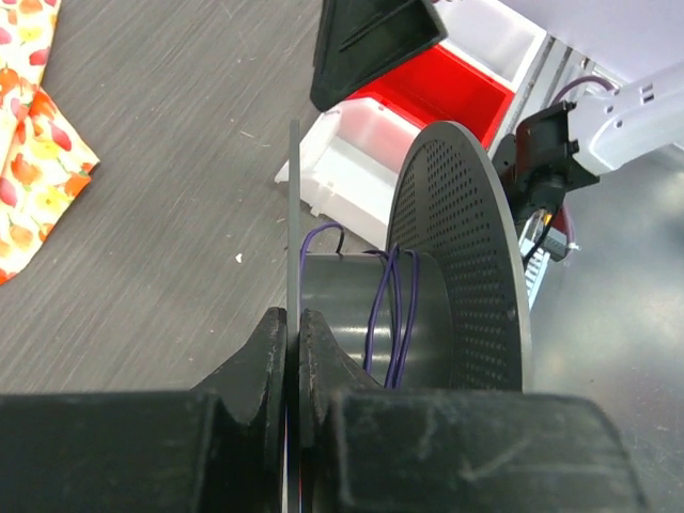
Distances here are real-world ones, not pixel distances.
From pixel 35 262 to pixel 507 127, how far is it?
0.59 metres

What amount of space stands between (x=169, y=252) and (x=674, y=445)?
61.4 centimetres

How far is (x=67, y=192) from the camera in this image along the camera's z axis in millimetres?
436

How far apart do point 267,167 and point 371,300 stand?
1.276ft

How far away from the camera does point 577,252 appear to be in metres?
0.62

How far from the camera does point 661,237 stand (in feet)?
2.18

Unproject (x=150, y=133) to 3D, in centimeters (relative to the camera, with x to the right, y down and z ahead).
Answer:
(-21.8, -14.1, 50.7)

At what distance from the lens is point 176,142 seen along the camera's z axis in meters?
0.51

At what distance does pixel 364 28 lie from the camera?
9.41 inches

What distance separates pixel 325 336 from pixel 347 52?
185mm

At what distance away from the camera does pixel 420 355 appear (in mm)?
175

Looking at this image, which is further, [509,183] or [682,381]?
[682,381]

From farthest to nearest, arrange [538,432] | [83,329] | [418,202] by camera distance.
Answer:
[83,329] → [418,202] → [538,432]

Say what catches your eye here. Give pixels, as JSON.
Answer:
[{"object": "cable", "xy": [395, 310]}]

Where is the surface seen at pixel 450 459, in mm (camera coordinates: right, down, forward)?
(7, 13, 31)

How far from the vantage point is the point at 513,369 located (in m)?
0.13

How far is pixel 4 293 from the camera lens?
41.4cm

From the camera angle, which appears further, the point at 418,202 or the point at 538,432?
the point at 418,202
